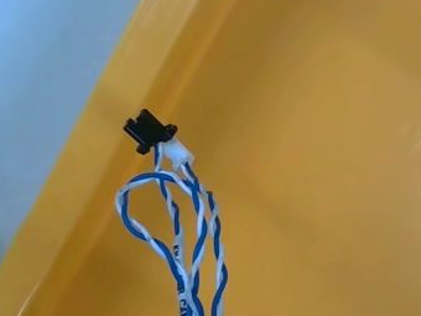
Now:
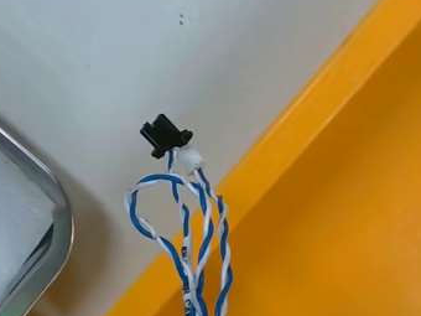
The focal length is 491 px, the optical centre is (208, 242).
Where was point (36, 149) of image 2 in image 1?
out of view
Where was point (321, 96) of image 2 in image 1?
[141, 41]
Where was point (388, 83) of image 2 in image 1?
[257, 9]
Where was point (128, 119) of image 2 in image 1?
out of view
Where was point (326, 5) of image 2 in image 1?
out of view
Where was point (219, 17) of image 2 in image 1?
out of view
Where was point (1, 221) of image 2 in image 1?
out of view
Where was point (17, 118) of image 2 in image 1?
out of view
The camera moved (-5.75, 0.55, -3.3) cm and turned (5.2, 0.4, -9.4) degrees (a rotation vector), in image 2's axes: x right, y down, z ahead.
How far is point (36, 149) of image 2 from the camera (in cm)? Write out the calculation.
In image 1: out of view, so can't triangulate
Depth ≈ 27.0 cm
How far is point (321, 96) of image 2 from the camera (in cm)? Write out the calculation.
In image 1: (141, 41)
Lens distortion: small
With the camera's turn undone = (141, 41) rotated by (-5.2, -0.4, 9.4) degrees = (169, 83)
Shift in x = 169 - 321 = -152 px
Pixels from centre = 169 - 208 = -39 px
Depth = (focal length · move right - pixels from centre · move ahead) / shift = (491 · (-5.75) - (-39) · (-3.3)) / (-152) = (-2823.25 - 128.7) / (-152) = -2951.95 / (-152) = 19.4 cm
